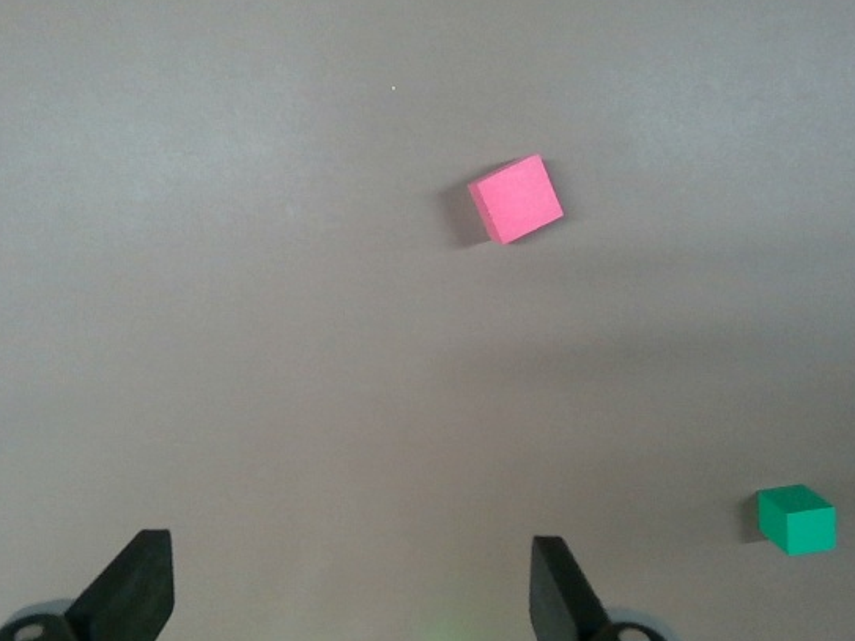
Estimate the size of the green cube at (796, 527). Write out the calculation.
Actual size ≈ 7.2 cm
Opposite edges: (794, 485), (798, 554)
Size in pixels = sqrt((798 - 794)^2 + (554 - 485)^2) = 69 px
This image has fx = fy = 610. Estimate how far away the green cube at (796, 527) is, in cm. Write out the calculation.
Distance from the camera = focal length * actual size / size in pixels = 610 * 7.2 / 69 = 63.7 cm
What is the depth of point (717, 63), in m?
0.565
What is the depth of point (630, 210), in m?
0.595
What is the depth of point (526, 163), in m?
0.527
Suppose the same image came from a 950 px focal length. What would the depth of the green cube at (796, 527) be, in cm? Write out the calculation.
Distance from the camera = focal length * actual size / size in pixels = 950 * 7.2 / 69 = 99.1 cm
